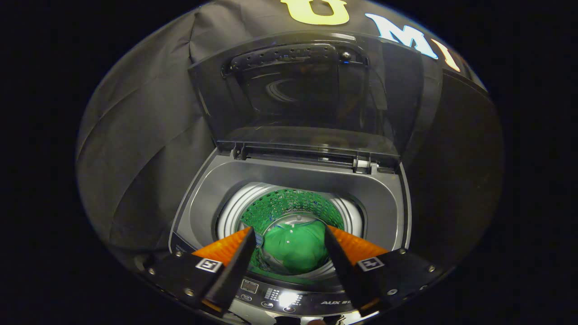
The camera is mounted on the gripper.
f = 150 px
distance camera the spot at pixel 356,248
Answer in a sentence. The range from the camera to the spot at pixel 356,248 is 9.2 cm.
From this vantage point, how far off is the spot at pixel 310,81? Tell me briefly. The spot at pixel 310,81 sits 16.3 cm from the camera.
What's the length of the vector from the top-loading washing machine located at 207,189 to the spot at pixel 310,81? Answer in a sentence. The direct distance between the top-loading washing machine located at 207,189 and the spot at pixel 310,81 works out to 27.7 cm.
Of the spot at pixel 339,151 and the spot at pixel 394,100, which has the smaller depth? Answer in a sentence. Looking at the spot at pixel 339,151 and the spot at pixel 394,100, what sits nearer the lens is the spot at pixel 394,100.
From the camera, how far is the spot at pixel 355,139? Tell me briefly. The spot at pixel 355,139 sits 22.5 cm from the camera.
